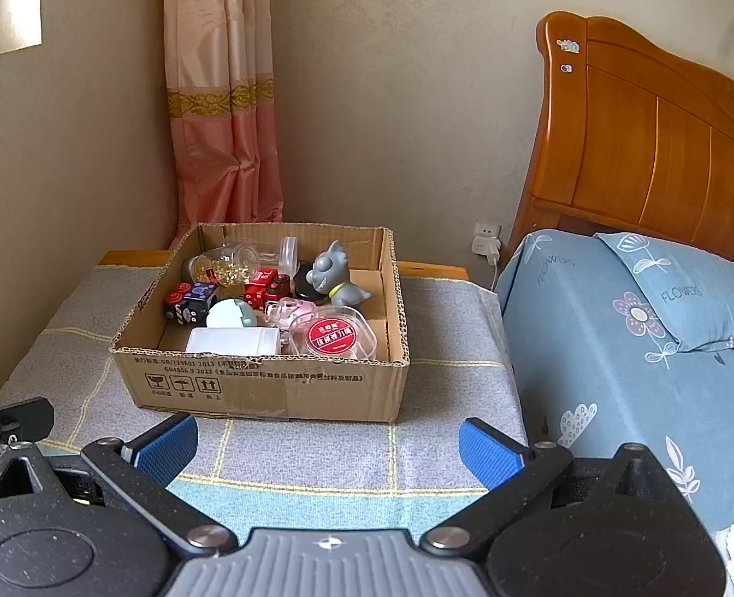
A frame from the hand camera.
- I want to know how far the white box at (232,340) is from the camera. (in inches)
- 13.7 inches from the camera.
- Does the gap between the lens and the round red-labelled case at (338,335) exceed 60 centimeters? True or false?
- false
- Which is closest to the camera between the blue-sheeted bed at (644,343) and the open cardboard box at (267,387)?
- the open cardboard box
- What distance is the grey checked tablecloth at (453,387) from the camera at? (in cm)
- Around 40.7 centimeters.
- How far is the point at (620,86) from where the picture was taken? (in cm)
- Roughly 83.8 centimeters from the viewpoint.
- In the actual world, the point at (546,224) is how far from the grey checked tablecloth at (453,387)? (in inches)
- 31.0 inches
